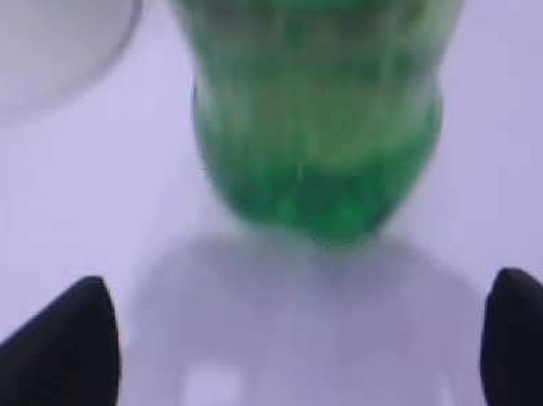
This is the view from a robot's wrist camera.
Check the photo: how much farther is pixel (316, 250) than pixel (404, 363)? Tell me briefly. That's about 0.024 meters.
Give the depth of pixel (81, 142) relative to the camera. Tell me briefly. Approximately 0.205 meters.
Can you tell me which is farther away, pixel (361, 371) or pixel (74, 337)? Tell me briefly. Pixel (361, 371), by depth.
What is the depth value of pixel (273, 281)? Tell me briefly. Close to 0.173 meters.
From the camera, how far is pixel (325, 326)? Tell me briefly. It's roughly 0.164 meters from the lens.
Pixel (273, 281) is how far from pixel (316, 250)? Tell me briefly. It comes to 0.015 meters.
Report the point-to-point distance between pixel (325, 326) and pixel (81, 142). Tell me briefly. About 0.093 meters apart.
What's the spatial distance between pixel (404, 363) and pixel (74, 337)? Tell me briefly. That's roughly 0.080 meters.
